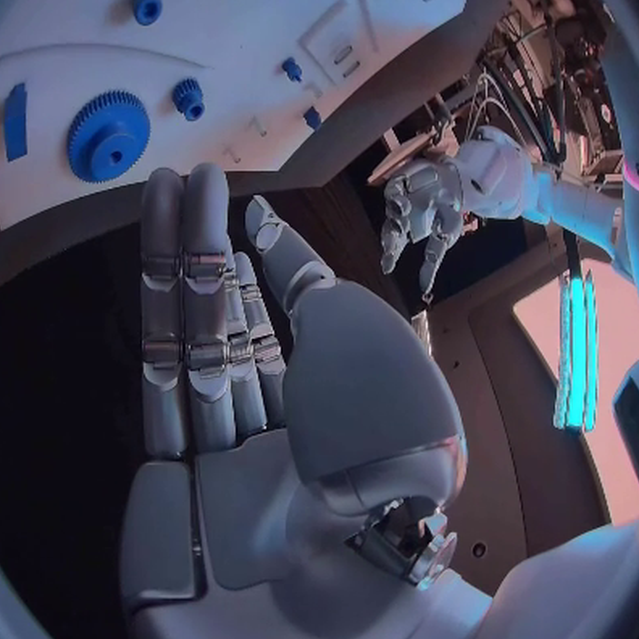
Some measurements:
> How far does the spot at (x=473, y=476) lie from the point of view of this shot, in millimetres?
It's roughly 1169 millimetres from the lens.
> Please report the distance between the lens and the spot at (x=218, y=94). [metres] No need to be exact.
Roughly 0.13 metres.
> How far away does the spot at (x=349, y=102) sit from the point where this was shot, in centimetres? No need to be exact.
Roughly 29 centimetres from the viewpoint.
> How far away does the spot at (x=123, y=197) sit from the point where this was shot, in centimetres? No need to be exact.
Its depth is about 15 centimetres.
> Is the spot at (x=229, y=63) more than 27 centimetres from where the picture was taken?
No
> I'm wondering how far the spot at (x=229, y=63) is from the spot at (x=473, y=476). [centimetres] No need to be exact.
Close to 187 centimetres.
